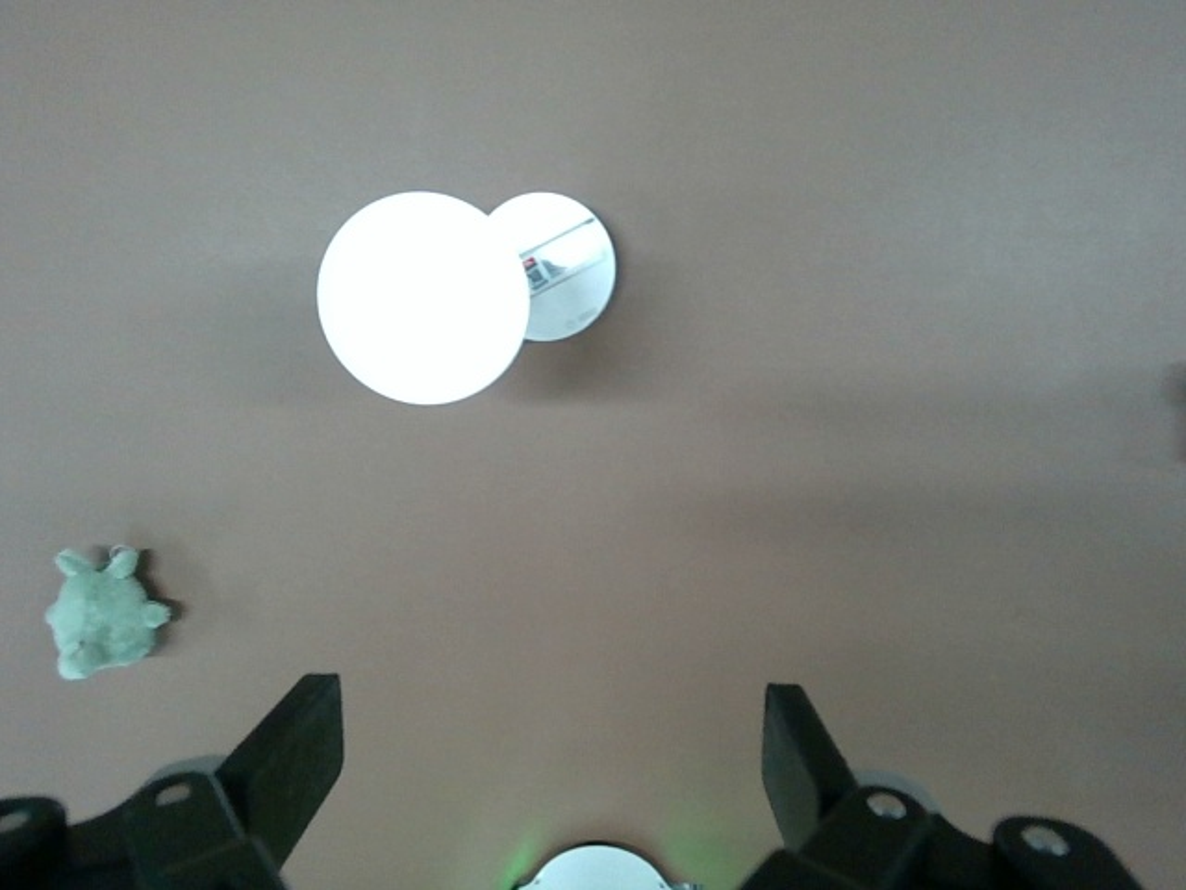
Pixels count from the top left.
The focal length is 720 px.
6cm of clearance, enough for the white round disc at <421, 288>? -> no
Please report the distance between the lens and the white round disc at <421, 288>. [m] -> 0.403m
